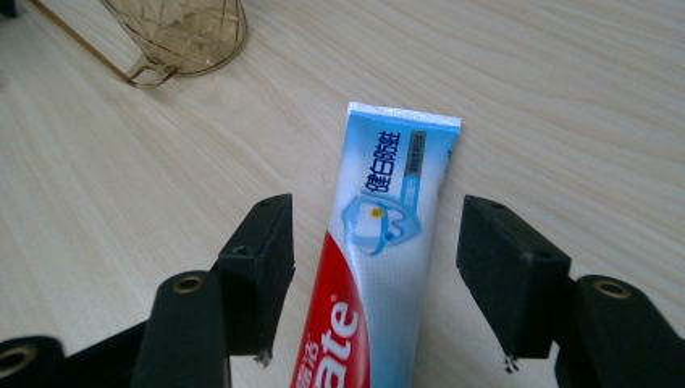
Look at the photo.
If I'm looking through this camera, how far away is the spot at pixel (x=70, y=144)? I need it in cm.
21.7 centimetres.
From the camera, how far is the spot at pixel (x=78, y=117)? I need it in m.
Roughly 0.227 metres from the viewpoint.
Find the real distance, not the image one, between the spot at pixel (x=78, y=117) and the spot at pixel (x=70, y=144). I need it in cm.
~2.2 centimetres
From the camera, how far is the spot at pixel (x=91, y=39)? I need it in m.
0.264 metres, roughly.
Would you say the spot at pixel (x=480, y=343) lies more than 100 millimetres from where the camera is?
yep
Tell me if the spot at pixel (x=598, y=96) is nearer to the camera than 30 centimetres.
yep
